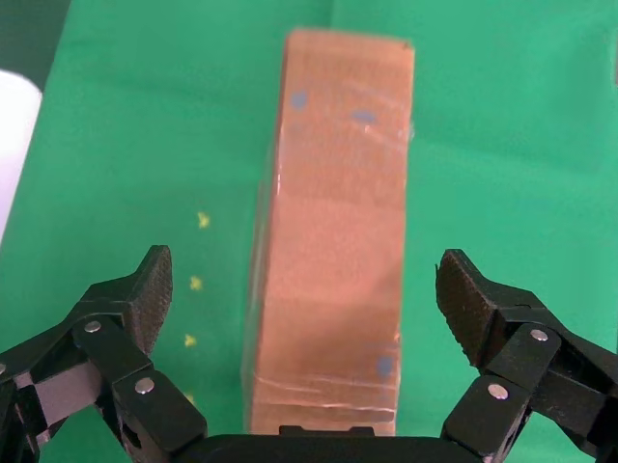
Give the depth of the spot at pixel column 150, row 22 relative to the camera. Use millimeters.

458

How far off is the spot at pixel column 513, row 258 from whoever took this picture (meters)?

0.441

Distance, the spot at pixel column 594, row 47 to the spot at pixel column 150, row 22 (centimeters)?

49.7

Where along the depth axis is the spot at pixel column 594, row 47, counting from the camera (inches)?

19.3

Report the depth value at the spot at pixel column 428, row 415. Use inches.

16.1

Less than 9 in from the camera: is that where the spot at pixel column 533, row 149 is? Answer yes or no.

No.

